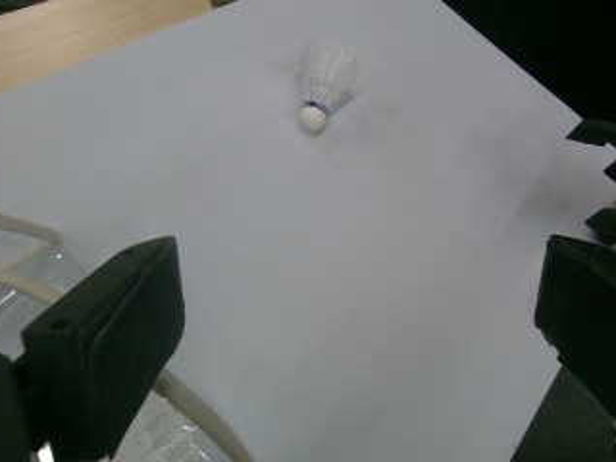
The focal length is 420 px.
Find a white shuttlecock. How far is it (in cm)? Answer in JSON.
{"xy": [330, 64], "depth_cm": 39.8}
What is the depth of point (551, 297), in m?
0.09
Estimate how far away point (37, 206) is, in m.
0.31
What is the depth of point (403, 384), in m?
0.33
